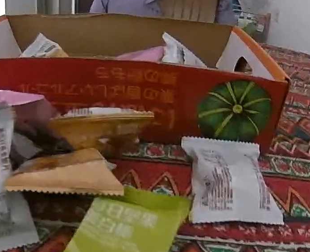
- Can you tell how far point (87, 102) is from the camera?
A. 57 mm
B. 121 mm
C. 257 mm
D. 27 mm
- C
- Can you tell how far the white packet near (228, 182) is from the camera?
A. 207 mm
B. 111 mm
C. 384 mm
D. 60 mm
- A
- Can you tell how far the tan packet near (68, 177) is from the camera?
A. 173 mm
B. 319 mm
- A
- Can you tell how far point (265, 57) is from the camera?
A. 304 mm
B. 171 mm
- A
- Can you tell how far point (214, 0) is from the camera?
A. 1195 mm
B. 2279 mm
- A
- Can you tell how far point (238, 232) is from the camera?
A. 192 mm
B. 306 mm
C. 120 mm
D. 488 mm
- A
